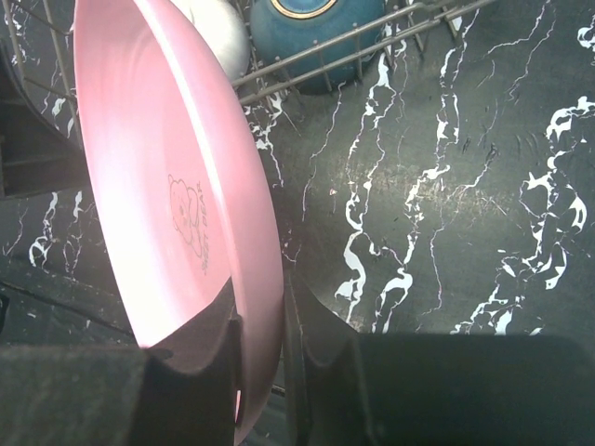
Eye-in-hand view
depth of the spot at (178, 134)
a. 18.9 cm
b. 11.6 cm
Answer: a.
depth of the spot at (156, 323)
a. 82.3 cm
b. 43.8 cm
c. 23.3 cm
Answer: c.
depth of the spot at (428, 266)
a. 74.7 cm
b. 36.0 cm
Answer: b.
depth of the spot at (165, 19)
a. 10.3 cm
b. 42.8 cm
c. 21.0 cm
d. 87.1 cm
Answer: a.
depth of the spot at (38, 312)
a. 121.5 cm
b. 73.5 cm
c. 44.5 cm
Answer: c.
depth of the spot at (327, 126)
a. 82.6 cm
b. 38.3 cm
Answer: b.
